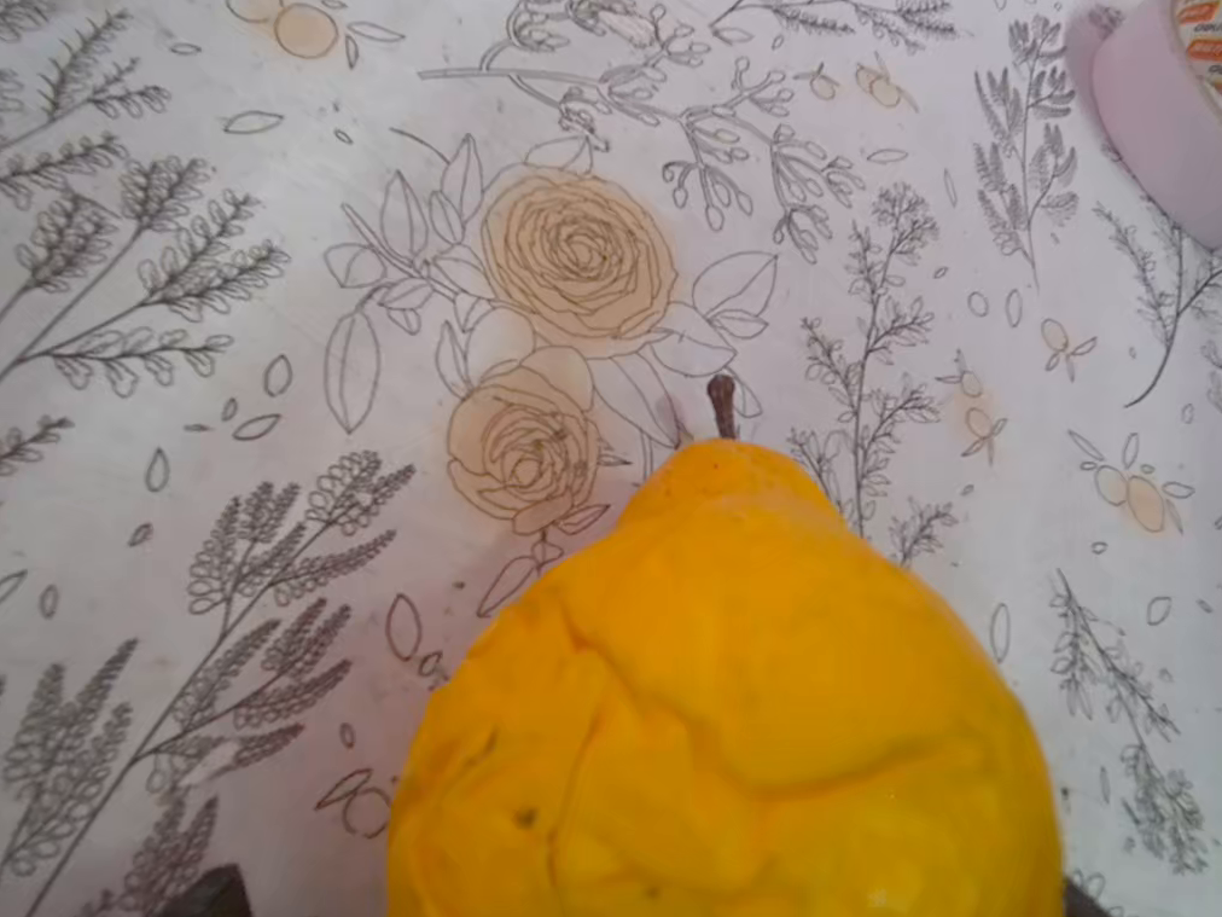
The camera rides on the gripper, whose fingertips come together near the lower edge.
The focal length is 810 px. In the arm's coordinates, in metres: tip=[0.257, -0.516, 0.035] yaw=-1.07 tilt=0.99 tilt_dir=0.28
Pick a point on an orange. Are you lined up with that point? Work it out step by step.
Orange: pixel (726, 913)
Where the gripper would land if lowered straight down: (636, 913)
Gap right in the picture ~ -0.004 m
Gap up in the picture ~ 0.000 m
Picture right, in the arm's axes = (cos(yaw), sin(yaw)) = (cos(-1.07), sin(-1.07)) = (0.480, -0.877)
Picture up, in the arm's axes = (-sin(yaw), cos(yaw)) = (0.877, 0.480)
Move = gap right * picture right + gap up * picture up = -0.004 * (0.480, -0.877) + 0.000 * (0.877, 0.480) = (-0.002, 0.004) m
New position = tip + move = (0.257, -0.516) + (-0.002, 0.004) = (0.255, -0.512) m
Distance to move = sqrt((-0.002)**2 + 0.004**2) = 0.004 m
Lined up (within 0.02 m)? 0.004 < 0.02, so yes
